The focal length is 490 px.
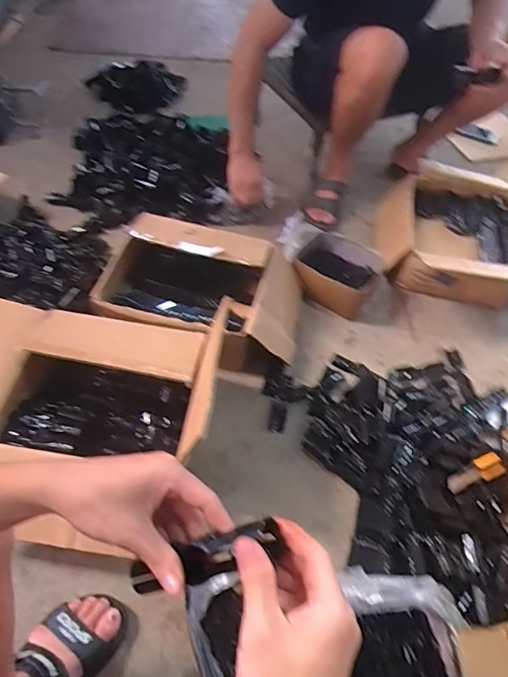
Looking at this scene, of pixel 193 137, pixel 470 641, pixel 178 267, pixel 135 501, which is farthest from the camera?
pixel 193 137

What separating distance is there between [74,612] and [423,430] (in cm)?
66.6

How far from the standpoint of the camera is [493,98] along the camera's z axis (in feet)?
4.08

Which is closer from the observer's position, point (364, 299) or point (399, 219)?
point (364, 299)

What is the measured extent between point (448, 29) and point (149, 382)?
1.21 meters

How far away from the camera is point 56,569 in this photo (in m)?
0.79

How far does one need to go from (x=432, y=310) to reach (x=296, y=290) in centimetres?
35.6

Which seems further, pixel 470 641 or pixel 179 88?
pixel 179 88

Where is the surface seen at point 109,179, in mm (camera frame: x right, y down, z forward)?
(-376, -414, 1277)

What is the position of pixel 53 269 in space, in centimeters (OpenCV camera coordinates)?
(-44.3, -15.2, 108.5)

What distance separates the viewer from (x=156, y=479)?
38.2 centimetres

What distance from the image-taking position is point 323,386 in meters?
1.03

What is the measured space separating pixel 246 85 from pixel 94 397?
996 millimetres

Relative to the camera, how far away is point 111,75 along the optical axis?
4.990 feet

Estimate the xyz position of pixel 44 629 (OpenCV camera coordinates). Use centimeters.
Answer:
(-30.4, 42.4, 71.4)

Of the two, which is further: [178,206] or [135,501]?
[178,206]

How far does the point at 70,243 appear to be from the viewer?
113.7 centimetres

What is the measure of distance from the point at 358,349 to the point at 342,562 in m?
0.46

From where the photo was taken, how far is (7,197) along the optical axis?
49.24 inches

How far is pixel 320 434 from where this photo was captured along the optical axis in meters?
0.95

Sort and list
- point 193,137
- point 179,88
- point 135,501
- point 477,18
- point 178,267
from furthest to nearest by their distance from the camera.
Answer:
point 179,88, point 193,137, point 477,18, point 178,267, point 135,501

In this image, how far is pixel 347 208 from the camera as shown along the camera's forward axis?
135.6 centimetres

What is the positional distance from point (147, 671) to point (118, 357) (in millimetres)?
485
